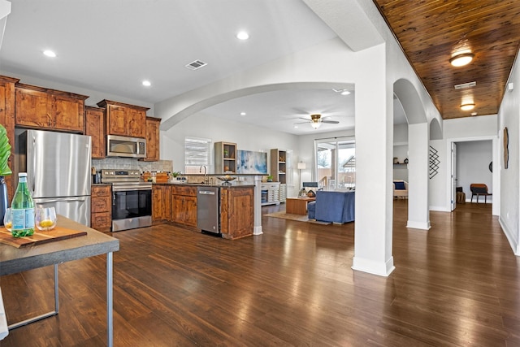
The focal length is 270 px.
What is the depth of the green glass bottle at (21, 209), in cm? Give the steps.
Opposite edges: (22, 172), (23, 236)
Real size ≈ 31.5 cm
Apparent size = √((23 − 22)² + (236 − 172)²) = 64 px
Distance from the camera = focal length × real size ÷ apparent size = 270 × 31.5 ÷ 64 = 132.9 cm
